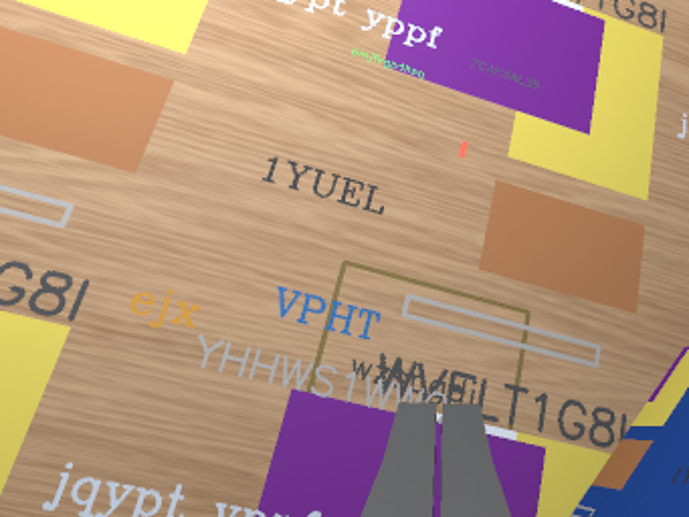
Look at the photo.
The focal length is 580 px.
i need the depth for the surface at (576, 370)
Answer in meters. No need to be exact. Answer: It's 0.25 m away.
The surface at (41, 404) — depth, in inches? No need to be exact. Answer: 9 in or so.
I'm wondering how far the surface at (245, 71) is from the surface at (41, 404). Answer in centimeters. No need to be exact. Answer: They're about 16 cm apart.
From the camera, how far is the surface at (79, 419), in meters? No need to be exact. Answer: Estimated at 0.23 m.
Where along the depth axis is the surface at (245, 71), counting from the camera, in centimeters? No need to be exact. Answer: I'd estimate 28 cm.
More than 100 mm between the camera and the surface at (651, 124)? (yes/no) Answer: yes
